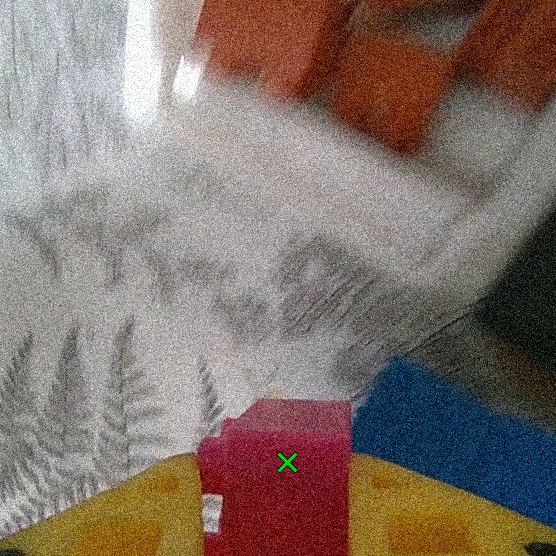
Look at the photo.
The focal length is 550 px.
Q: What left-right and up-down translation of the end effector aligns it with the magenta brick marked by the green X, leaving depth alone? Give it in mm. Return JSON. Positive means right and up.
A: {"right_mm": 2, "up_mm": 14}
